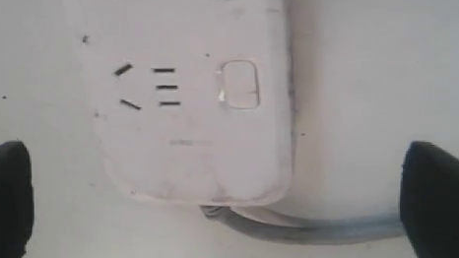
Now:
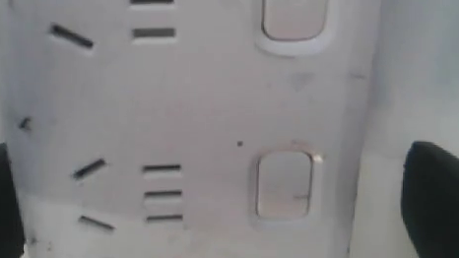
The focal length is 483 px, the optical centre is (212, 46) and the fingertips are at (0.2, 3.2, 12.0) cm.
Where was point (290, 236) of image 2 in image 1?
[249, 120]
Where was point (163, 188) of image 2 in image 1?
[167, 84]
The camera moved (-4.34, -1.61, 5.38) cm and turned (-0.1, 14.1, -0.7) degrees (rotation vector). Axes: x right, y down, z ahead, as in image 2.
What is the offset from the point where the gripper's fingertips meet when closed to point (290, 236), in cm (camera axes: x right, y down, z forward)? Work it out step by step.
Match in image 1: (249, 120)
Lens distortion: small
Without the rotation = (249, 120) rotated by (0.1, -14.1, 0.7) degrees = (128, 120)
Parallax in x = 128 − 290 = -162 px
Pixels from centre = 128 − 212 = -84 px
Depth = (focal length × move right − pixels from centre × move ahead) ÷ parallax = (483 × (-4.34) − (-84) × 5.38) ÷ (-162) = (-2096.22 − (-451.92)) ÷ (-162) = -1644.3 ÷ (-162) = 10.2 cm
Right of the camera = (x − centre x) × depth ÷ focal length = (290 − 212) × 10.2 ÷ 483 = 1.6 cm
Down from the camera = (y − centre y) × depth ÷ focal length = (236 − 46) × 10.2 ÷ 483 = 4.0 cm
Offset = (right, down, depth) − fingertips = (1.6, 4.0, 10.2) − (0.2, 3.2, 12.0) = (1.4, 0.8, -1.8) cm
Between the fingers? yes
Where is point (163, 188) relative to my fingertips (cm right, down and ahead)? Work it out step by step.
Match in image 1: (167, 84)
Lens distortion: small
Without the rotation = (167, 84) rotated by (0.1, -14.1, 0.7) degrees = (41, 84)
Parallax in x = 41 − 163 = -122 px
Pixels from centre = 41 − 212 = -171 px
Depth = (focal length × move right − pixels from centre × move ahead) ÷ parallax = (483 × (-4.34) − (-171) × 5.38) ÷ (-122) = (-2096.22 − (-919.98)) ÷ (-122) = -1176.24 ÷ (-122) = 9.6 cm
Right of the camera = (x − centre x) × depth ÷ focal length = (163 − 212) × 9.6 ÷ 483 = -1.0 cm
Down from the camera = (y − centre y) × depth ÷ focal length = (188 − 46) × 9.6 ÷ 483 = 2.8 cm
Offset = (right, down, depth) − fingertips = (-1.0, 2.8, 9.6) − (0.2, 3.2, 12.0) = (-1.2, -0.4, -2.4) cm
Between the fingers? maybe
